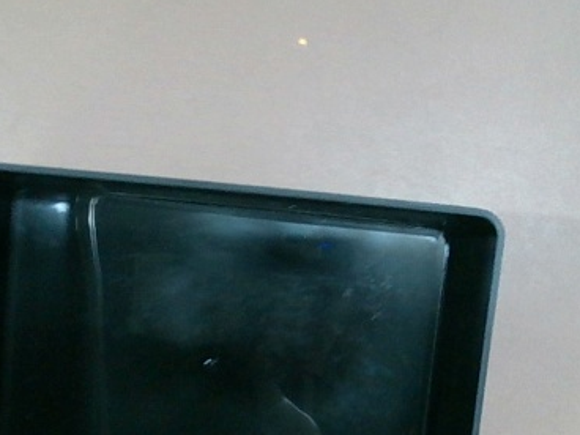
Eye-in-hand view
So how far is point (125, 169) from point (243, 304)? I need it in centimetres. Reply in plain English.
The vector from point (125, 169) to point (243, 304) has a length of 12.6 cm.
What depth does the camera see point (87, 60) at? I need it in centimetres. Reply in plain English.
Judging by eye, point (87, 60) is 43.1 cm from the camera.
need distance the box at (257, 358) to point (275, 338)
I need it in centimetres. Reply in plain English.
A straight line from the box at (257, 358) to point (275, 338) would be 1.9 cm long.
